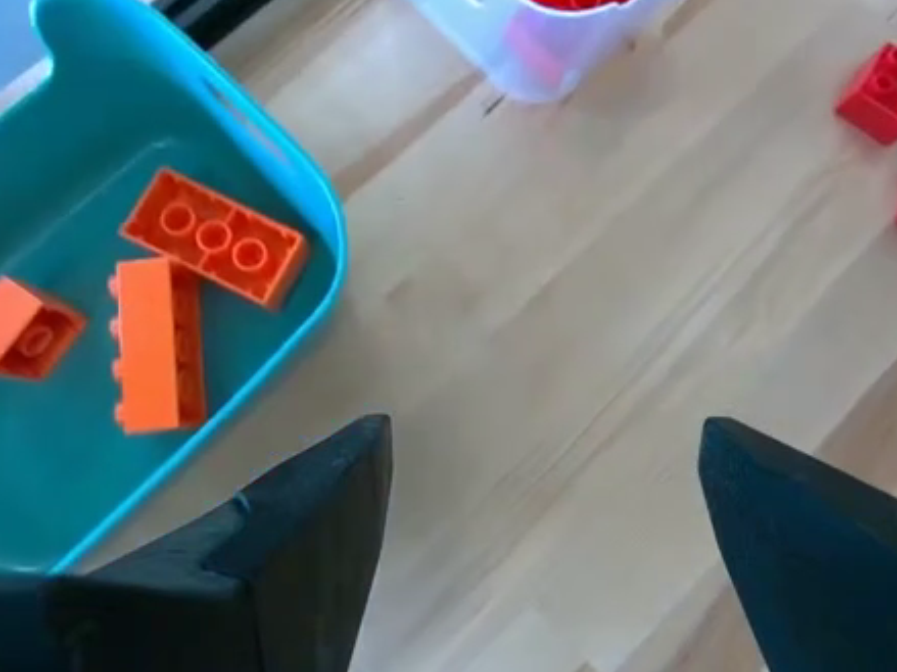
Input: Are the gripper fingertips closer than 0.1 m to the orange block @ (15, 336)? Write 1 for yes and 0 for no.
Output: 0
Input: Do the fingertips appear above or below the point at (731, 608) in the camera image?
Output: above
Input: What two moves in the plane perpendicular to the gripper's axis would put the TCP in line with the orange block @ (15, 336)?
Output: left: 0.192 m, down: 0.029 m
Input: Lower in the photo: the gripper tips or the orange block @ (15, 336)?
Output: the gripper tips
